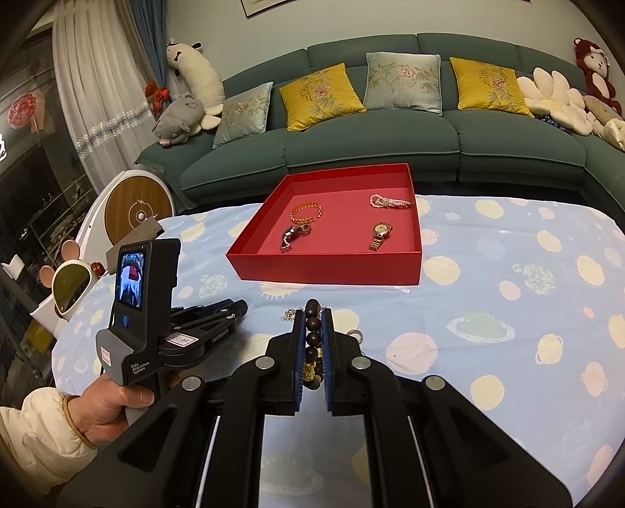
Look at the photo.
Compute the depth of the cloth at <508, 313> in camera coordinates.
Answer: About 18.4 centimetres.
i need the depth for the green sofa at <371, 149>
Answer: About 81.7 centimetres.
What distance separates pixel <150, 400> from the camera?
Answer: About 12.3 centimetres.
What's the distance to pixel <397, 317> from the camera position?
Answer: About 22.8 centimetres.
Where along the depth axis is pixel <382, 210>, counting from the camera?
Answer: About 37.8 centimetres.
